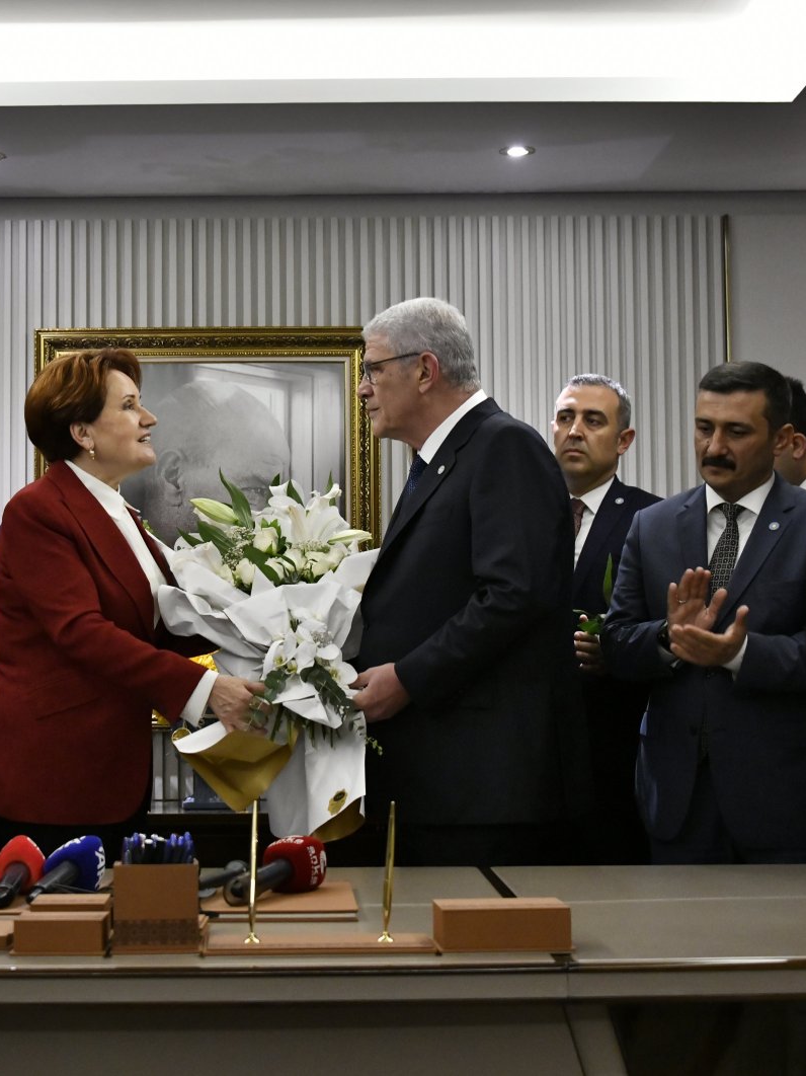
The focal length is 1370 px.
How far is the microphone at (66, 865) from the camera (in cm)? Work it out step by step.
Edge pixels: (28, 892), (101, 879)
Actual span across the view: about 12.9 cm
Span in pixels = sqrt((101 - 28)^2 + (892 - 879)^2) = 74 px
Depth = focal length * actual span / span in pixels = 1370 * 12.9 / 74 = 238.8 cm
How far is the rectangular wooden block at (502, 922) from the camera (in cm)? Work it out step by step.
Edge pixels: (433, 925), (572, 925)
Actual span across the view: about 19.4 cm
Span in pixels = 572 - 433 = 139 px
Depth = focal length * actual span / span in pixels = 1370 * 19.4 / 139 = 191.2 cm
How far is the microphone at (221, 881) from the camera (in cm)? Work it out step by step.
Edge pixels: (198, 889), (247, 865)
Actual span across the view: about 9.4 cm
Span in pixels = sqrt((247 - 198)^2 + (889 - 865)^2) = 55 px
Depth = focal length * actual span / span in pixels = 1370 * 9.4 / 55 = 234.1 cm
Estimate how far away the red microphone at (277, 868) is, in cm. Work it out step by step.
Edge pixels: (225, 886), (326, 864)
Actual span across the view: about 17.5 cm
Span in pixels = sqrt((326 - 225)^2 + (886 - 864)^2) = 103 px
Depth = focal length * actual span / span in pixels = 1370 * 17.5 / 103 = 232.8 cm
